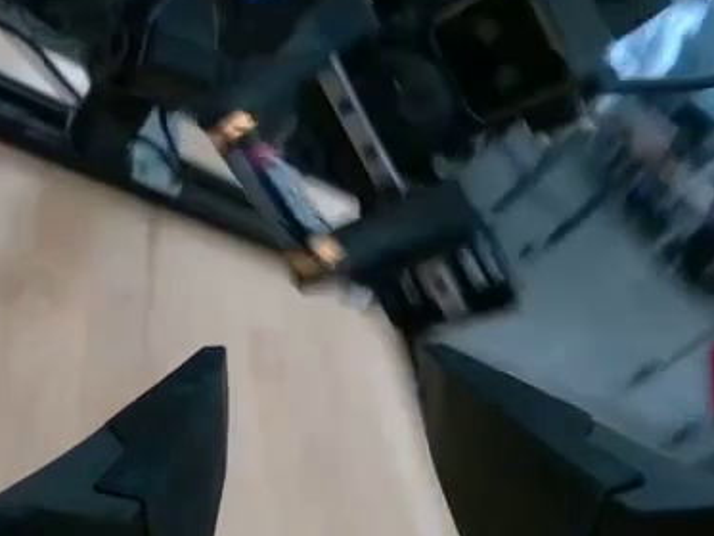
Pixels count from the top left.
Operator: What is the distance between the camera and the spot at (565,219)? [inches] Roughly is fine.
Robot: The spot at (565,219) sits about 158 in away.
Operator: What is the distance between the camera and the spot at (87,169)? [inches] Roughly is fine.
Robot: The spot at (87,169) sits about 20 in away.
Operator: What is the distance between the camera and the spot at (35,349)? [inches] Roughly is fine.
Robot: The spot at (35,349) sits about 15 in away.
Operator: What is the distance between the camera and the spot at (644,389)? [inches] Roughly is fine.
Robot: The spot at (644,389) sits about 147 in away.
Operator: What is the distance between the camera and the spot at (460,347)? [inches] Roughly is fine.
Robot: The spot at (460,347) sits about 110 in away.
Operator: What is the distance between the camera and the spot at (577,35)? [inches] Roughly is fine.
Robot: The spot at (577,35) sits about 9 in away.
